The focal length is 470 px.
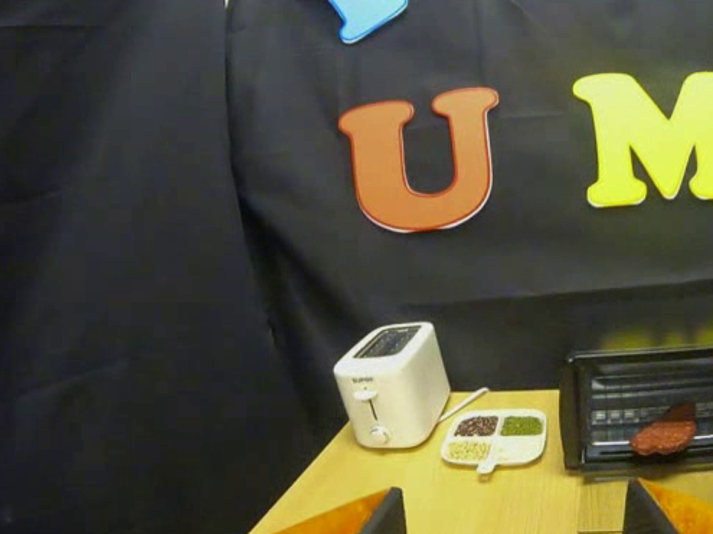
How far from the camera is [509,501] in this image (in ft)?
1.501

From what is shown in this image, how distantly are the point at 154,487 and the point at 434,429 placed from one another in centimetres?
53.7

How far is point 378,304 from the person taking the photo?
0.872 meters

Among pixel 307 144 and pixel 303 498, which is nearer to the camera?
pixel 303 498

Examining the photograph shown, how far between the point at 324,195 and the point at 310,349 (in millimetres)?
355

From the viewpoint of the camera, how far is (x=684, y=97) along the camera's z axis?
60.7cm

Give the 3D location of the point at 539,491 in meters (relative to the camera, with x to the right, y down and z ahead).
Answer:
(0.201, 0.310, 0.461)

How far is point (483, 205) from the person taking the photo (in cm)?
78.6

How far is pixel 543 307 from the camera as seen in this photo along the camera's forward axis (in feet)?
2.480

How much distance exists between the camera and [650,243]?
0.674 metres

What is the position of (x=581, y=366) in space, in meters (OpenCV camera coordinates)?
(0.236, 0.122, 0.437)

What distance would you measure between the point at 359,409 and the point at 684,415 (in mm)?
443

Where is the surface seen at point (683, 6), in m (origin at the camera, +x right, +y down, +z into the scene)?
(0.533, -0.586, 0.567)

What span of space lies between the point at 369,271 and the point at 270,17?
66.2 centimetres

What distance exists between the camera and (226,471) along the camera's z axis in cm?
81.4

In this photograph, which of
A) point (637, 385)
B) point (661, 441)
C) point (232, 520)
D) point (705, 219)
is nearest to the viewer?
point (661, 441)

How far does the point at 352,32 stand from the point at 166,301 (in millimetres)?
661

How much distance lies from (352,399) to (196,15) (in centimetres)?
89.3

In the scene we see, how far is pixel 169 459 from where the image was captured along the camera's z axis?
0.734m

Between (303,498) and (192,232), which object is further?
(192,232)

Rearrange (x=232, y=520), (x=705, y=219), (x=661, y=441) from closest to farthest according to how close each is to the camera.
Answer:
(x=661, y=441) < (x=705, y=219) < (x=232, y=520)

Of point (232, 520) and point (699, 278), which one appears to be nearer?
point (699, 278)

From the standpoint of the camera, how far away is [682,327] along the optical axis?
43.2cm
